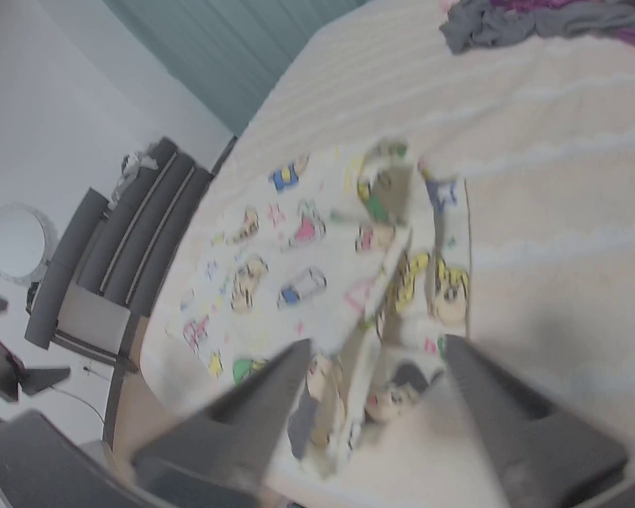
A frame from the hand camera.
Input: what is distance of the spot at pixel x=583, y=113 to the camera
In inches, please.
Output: I'd say 4.2 inches.
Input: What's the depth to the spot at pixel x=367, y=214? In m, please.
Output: That's 0.147 meters.
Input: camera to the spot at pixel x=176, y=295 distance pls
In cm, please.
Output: Its depth is about 40.2 centimeters.
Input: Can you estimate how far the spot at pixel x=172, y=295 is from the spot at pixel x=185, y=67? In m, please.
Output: Around 2.060 meters.
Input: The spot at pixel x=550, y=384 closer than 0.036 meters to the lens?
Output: No
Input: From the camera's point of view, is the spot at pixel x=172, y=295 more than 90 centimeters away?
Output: No
